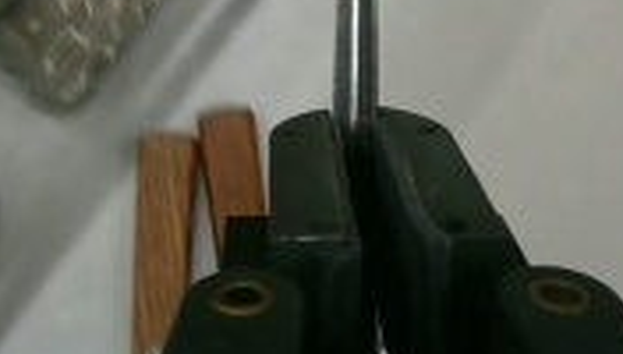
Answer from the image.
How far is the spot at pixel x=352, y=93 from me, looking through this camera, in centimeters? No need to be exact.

10 cm.

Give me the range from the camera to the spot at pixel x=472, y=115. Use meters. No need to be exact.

0.23 m.

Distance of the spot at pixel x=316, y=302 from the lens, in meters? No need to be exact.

0.08 m.

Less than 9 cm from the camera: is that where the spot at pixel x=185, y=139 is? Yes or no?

No.

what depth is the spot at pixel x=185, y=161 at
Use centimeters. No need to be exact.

21 cm.

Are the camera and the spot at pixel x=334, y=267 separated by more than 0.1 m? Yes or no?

No.

